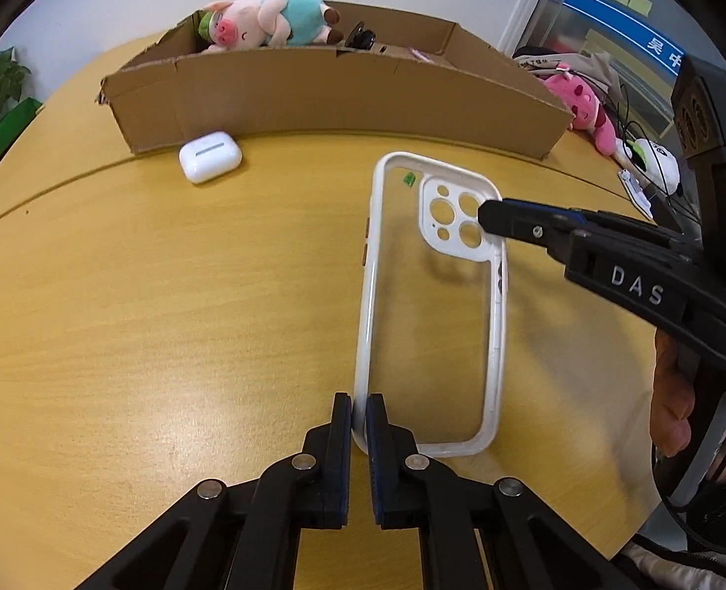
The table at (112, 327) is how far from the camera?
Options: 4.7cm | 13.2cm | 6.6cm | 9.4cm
13.2cm
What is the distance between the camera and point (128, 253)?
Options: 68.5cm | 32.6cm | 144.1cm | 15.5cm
15.5cm
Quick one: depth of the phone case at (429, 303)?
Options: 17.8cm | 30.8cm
17.8cm
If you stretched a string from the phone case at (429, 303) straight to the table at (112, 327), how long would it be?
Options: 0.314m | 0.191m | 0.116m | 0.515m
0.191m
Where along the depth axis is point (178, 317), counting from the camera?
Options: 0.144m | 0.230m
0.144m
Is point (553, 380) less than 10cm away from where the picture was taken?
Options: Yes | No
No
